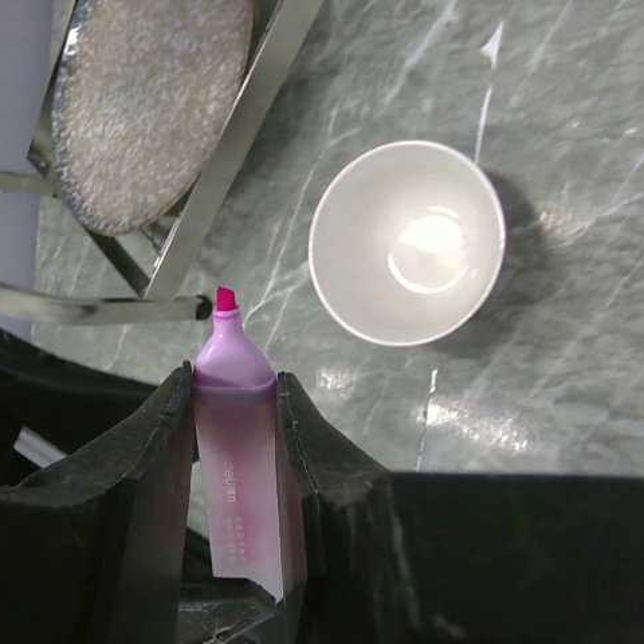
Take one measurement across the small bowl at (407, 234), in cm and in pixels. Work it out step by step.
Real size ≈ 11.5 cm
Edge pixels: (407, 141), (407, 345)
Apparent size = 345 - 141 = 204 px
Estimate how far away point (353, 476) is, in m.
0.077
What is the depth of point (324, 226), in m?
0.334
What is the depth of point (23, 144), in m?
0.641
